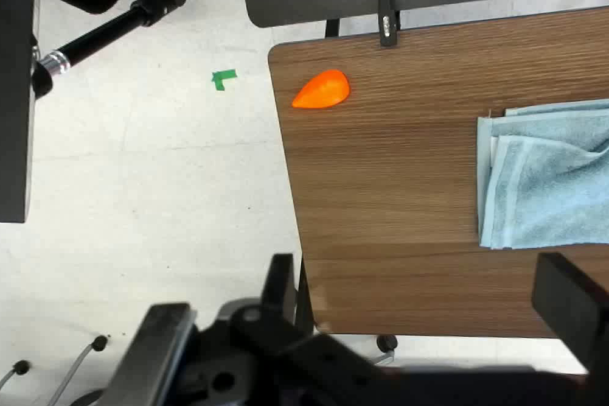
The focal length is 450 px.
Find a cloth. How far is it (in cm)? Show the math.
Pixel: (562, 151)
Edge pixels: (563, 103), (570, 243)
Size in the image = sqrt((570 - 563)**2 + (243 - 103)**2) = 140 px
Physical size ~ 18.2 cm
Distance = focal length * physical size / size in the image = 450 * 18.2 / 140 = 58.5 cm
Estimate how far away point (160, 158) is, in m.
1.50
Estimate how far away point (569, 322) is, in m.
0.13
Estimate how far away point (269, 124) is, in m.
1.38
